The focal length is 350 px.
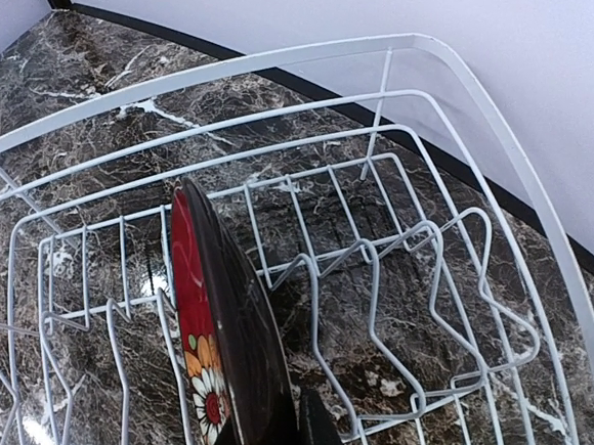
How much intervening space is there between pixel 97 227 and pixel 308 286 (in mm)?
168

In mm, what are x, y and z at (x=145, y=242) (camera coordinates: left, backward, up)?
(110, -240, -15)

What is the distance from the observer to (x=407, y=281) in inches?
9.12

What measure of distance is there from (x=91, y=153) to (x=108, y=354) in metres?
0.177

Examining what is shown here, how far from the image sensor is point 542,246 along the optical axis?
245 mm

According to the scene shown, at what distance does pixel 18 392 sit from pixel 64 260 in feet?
0.376

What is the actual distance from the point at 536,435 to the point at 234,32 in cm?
44.9

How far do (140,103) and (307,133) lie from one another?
16.2cm

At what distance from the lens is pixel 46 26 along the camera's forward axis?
0.378 m

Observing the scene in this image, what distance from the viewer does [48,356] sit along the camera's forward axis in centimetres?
19.8

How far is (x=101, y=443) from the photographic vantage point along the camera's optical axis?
0.179 metres

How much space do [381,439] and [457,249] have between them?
144mm

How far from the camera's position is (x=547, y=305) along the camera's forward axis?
0.224m

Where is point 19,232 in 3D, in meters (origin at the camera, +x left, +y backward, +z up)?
(0.242, -0.241, -0.008)

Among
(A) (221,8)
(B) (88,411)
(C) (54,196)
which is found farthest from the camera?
(A) (221,8)

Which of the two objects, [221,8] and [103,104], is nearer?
[103,104]

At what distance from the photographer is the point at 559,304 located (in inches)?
8.81

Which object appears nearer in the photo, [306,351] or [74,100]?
[306,351]

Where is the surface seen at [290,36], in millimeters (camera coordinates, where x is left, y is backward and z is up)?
(4, -291, 171)

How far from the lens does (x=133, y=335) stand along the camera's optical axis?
0.695 feet

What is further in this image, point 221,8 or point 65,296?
point 221,8

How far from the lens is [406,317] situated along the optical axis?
0.728 feet

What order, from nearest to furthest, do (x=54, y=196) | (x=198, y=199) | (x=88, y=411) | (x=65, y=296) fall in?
(x=198, y=199) → (x=88, y=411) → (x=65, y=296) → (x=54, y=196)
